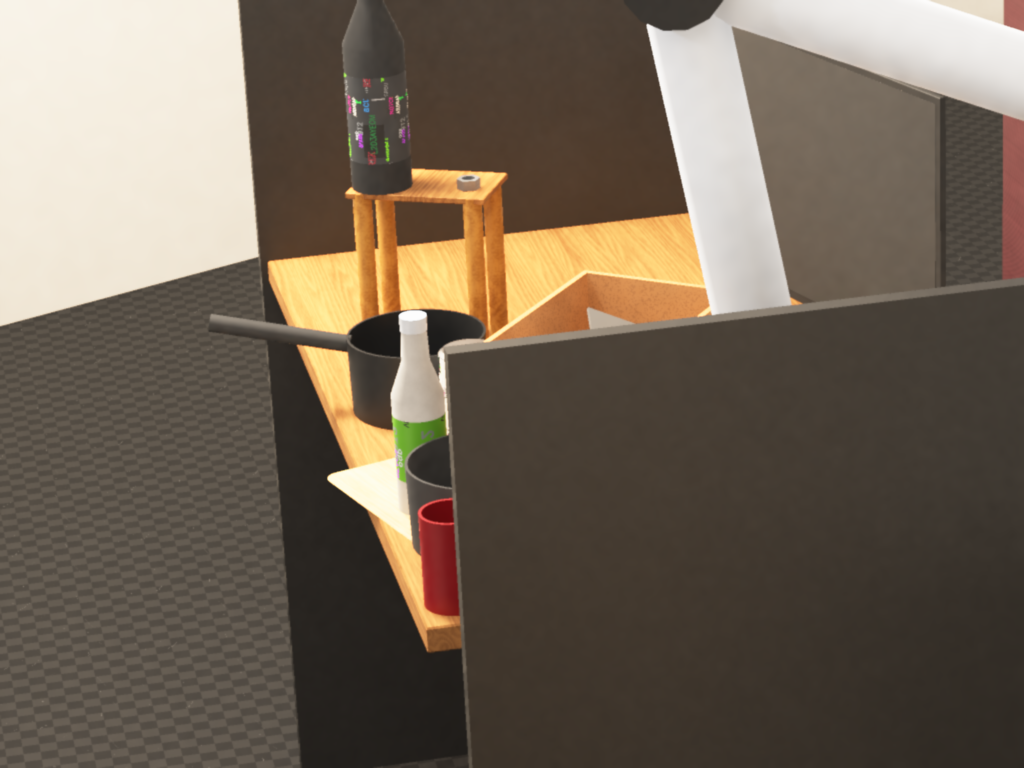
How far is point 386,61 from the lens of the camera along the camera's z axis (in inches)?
162.14

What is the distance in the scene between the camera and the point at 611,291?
13.182 ft

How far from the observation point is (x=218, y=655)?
5.33 meters

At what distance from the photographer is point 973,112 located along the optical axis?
7.81m

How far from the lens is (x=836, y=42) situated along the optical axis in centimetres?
331.8

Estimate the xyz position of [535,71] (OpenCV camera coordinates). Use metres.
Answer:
(0.032, -0.429, 4.621)

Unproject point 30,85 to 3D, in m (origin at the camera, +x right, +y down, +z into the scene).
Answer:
(-0.955, -0.592, 6.680)

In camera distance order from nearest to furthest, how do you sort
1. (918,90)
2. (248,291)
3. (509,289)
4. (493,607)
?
(493,607)
(918,90)
(509,289)
(248,291)

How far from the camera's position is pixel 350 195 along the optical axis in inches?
165.05

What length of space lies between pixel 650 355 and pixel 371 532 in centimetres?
172.2

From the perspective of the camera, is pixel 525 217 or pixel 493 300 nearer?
pixel 493 300

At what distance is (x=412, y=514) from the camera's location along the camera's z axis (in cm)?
369.0

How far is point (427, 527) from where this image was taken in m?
3.52

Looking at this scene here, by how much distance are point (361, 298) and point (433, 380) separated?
508 mm

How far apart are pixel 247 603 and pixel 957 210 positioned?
2279mm

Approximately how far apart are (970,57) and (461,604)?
2.418 feet

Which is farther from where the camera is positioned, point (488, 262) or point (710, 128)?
point (488, 262)
